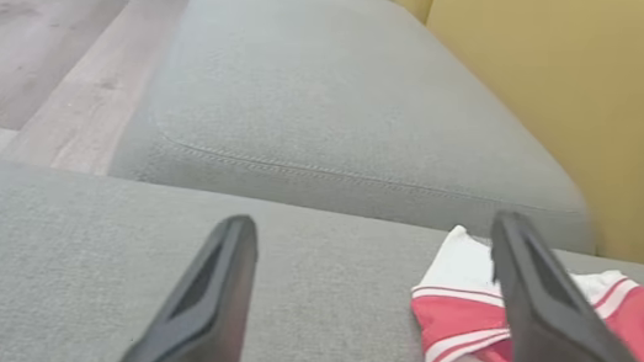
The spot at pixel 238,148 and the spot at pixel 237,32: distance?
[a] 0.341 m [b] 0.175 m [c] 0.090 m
[a] 0.341 m
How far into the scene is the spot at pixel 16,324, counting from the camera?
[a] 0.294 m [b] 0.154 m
[a] 0.294 m
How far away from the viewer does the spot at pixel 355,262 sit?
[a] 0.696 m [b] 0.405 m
[b] 0.405 m
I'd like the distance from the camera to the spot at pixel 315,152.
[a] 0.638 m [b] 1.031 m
[a] 0.638 m
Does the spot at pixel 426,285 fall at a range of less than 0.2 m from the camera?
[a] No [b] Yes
[a] No
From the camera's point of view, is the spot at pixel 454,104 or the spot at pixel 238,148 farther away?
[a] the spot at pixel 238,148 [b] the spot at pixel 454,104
[b] the spot at pixel 454,104
